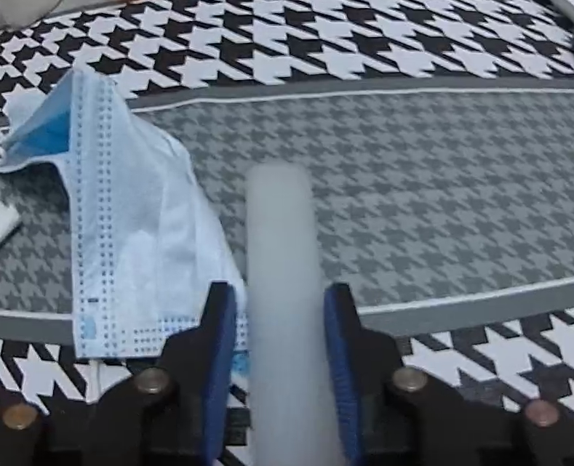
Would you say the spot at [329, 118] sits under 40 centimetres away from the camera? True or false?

True

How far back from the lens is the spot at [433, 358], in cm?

12 centimetres

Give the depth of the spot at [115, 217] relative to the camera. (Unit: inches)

5 inches

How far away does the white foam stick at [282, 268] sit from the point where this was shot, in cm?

13 centimetres

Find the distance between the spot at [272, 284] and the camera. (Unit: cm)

13 centimetres

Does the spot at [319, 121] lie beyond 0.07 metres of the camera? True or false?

True

